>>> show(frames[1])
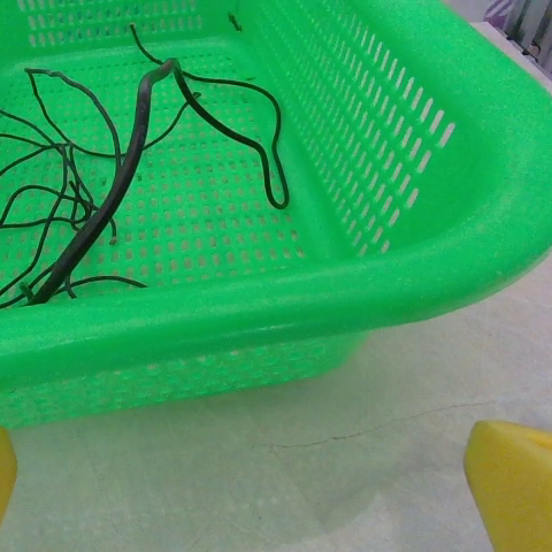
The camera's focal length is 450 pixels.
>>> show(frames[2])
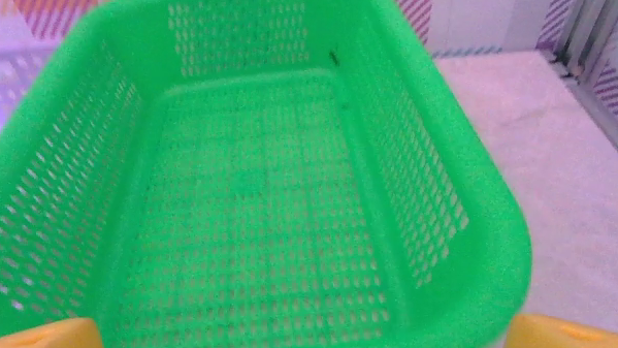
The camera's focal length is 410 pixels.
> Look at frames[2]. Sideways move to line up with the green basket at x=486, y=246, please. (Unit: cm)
right 7.8 centimeters
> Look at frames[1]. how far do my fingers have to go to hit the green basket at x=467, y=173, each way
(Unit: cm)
right 6.1 centimeters, up 4.5 centimeters and forward 5.2 centimeters
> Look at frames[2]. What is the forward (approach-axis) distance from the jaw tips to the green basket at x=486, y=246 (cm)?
approximately 7.3 centimeters
